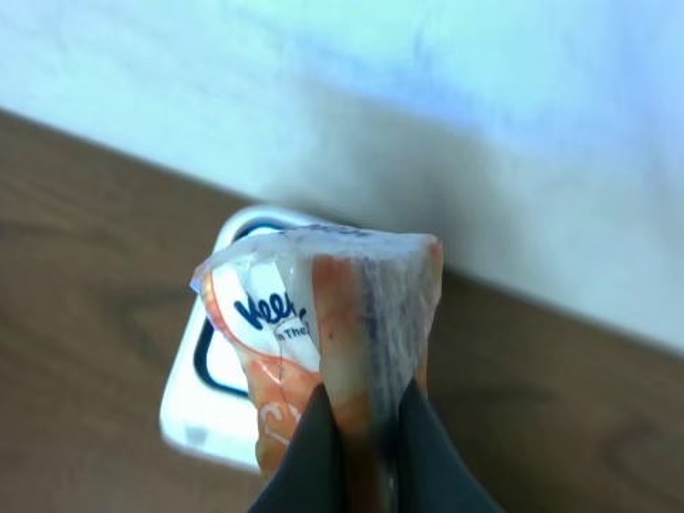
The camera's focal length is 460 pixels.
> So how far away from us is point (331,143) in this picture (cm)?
About 25.7 centimeters.
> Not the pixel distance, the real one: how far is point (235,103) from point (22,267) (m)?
About 0.168 meters.
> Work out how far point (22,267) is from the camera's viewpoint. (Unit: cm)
About 28.7 centimeters.
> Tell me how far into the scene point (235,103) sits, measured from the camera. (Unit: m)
About 0.254 meters.
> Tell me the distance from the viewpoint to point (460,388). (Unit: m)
About 0.306 meters.
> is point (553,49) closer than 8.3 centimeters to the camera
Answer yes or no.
No.
